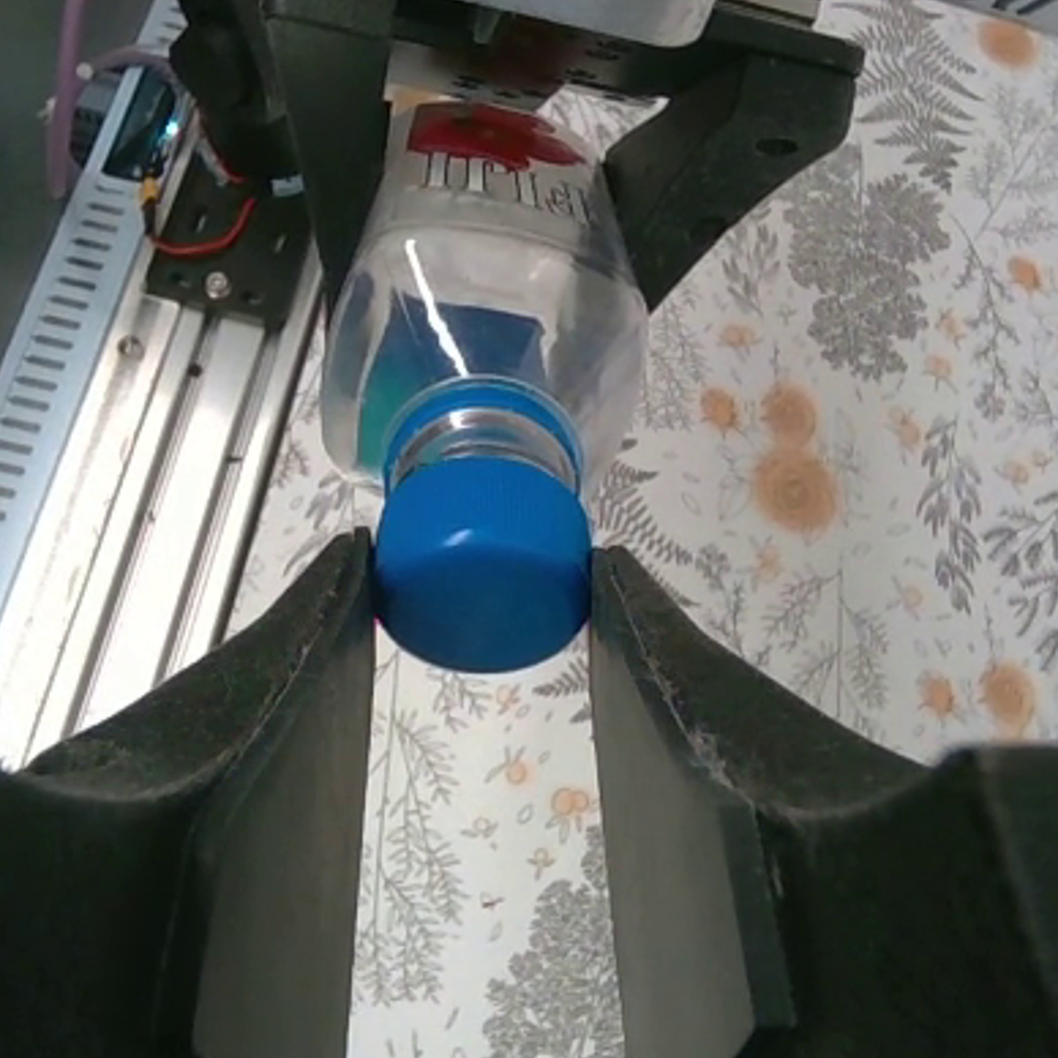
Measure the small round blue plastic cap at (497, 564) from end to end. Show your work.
Actual size ~ 2.7 cm
Edges: (374, 564), (587, 564)
Apparent size = 587 - 374 = 213 px
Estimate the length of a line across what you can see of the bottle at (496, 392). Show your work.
Actual size ~ 5.6 cm
Edges: (326, 353), (629, 423)
Apparent size = sqrt((629 - 326)**2 + (423 - 353)**2) = 311 px
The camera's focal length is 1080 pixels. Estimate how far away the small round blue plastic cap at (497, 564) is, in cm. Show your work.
Depth = focal length * actual size / apparent size = 1080 * 2.7 / 213 = 13.7 cm
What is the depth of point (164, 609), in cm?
47.0
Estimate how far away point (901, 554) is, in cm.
54.4
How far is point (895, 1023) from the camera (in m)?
0.03
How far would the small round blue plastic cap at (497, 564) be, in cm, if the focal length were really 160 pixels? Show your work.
Depth = focal length * actual size / apparent size = 160 * 2.7 / 213 = 2.0 cm
